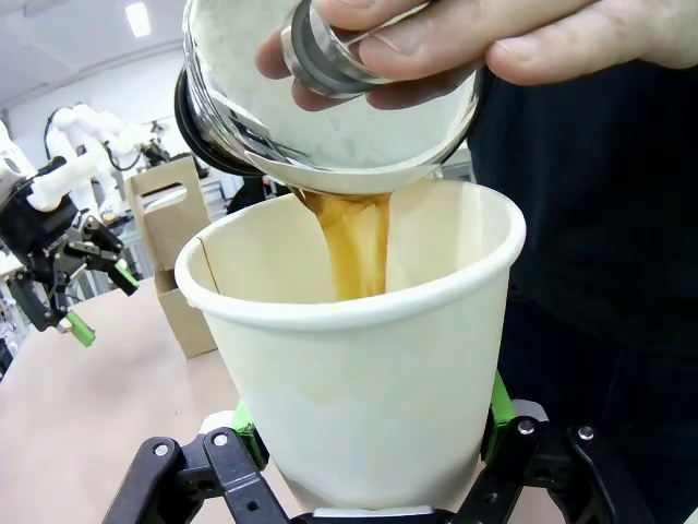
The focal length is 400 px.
Measured from the camera, point (163, 129) is 5.3 m away.
Seen from the camera, of point (65, 465) and point (173, 253) the further one is point (173, 253).
From the viewpoint of this photo, point (85, 395) is 0.4 m away.
The range from the camera to point (47, 78) is 3.9 m.
The camera's distance to point (108, 60) comes out to 4.5 m.
The Euclidean distance from point (47, 78) to point (28, 147) measures 1.1 m.
From the lens, point (28, 147) is about 4.3 m away.
